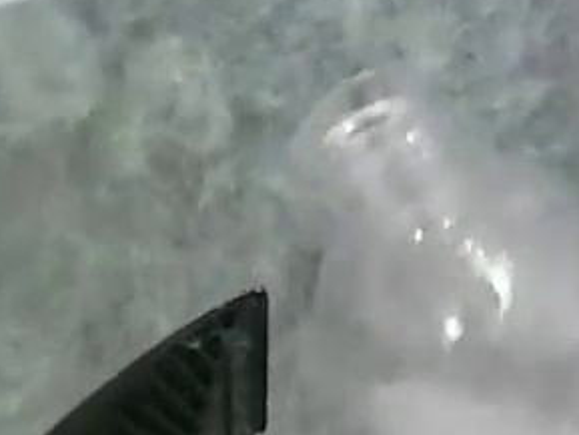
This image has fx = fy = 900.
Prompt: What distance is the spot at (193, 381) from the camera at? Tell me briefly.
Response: From the lens, the spot at (193, 381) is about 11.4 cm away.

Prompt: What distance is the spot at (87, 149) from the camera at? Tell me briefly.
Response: From the lens, the spot at (87, 149) is about 13.5 cm away.

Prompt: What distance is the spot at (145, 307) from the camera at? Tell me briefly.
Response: From the lens, the spot at (145, 307) is about 14.8 cm away.

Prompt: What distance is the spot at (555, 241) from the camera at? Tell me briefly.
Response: From the lens, the spot at (555, 241) is about 14.7 cm away.

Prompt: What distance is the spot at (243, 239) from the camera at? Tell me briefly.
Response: From the lens, the spot at (243, 239) is about 14.4 cm away.

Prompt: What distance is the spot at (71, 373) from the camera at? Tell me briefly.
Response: From the lens, the spot at (71, 373) is about 15.3 cm away.

